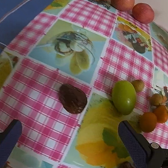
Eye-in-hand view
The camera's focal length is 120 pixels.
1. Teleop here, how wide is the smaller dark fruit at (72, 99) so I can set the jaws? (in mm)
My estimate is 41 mm.
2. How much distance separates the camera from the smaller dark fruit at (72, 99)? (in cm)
About 14.0 cm.
